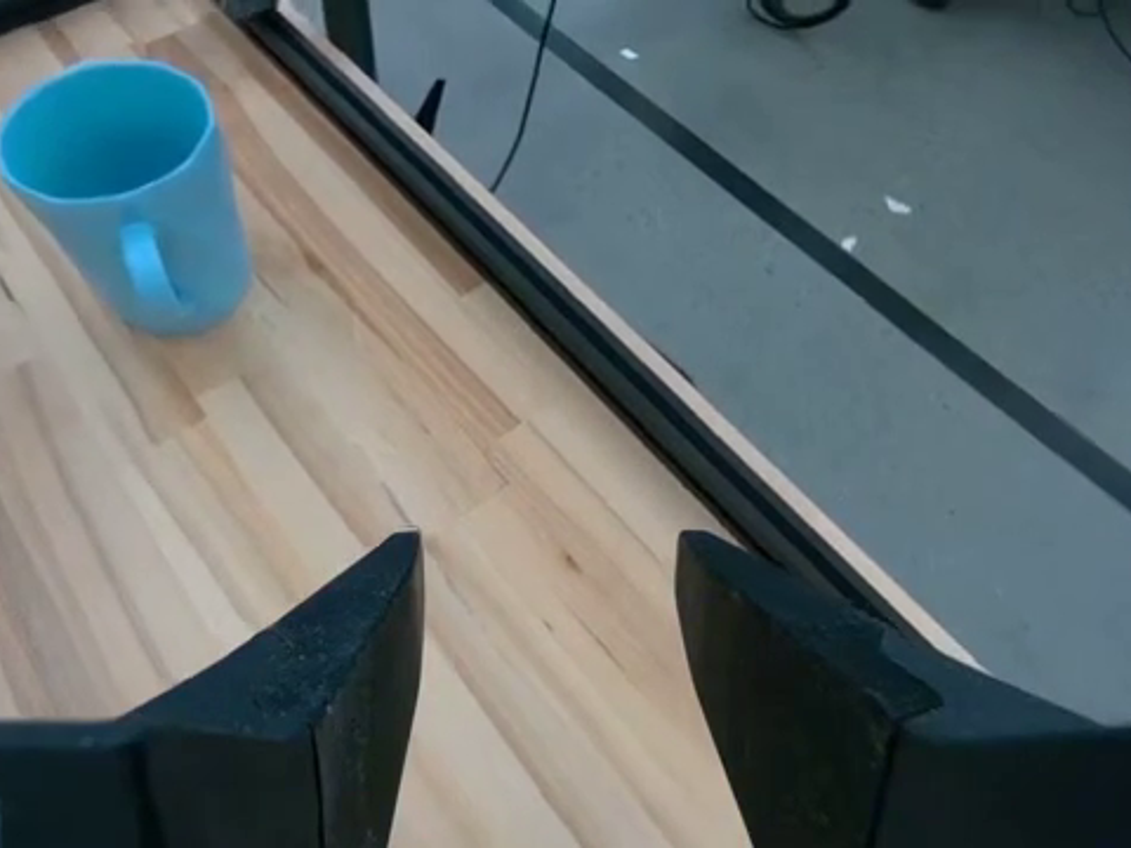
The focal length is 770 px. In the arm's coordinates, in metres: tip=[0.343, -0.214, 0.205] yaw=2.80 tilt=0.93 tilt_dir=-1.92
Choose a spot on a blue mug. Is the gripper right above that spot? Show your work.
Blue mug: pixel (107, 140)
Where the gripper would land: (516, 781)
Offset right in the picture ≈ -0.191 m
Offset up in the picture ≈ 0.263 m
Picture right, in the arm's axes = (cos(yaw), sin(yaw)) = (cos(2.80), sin(2.80)) = (-0.942, 0.335)
Picture up, in the arm's axes = (-sin(yaw), cos(yaw)) = (-0.335, -0.942)
Move = offset right × picture right + offset up × picture up = -0.191 × (-0.942, 0.335) + 0.263 × (-0.335, -0.942) = (0.092, -0.312) m
Target = tip + move = (0.343, -0.214) + (0.092, -0.312) = (0.435, -0.526) m
Distance to move = √(0.092² + (-0.312)²) = 0.325 m
Lined up (within 0.02 m)? 0.325 ≥ 0.02, so no
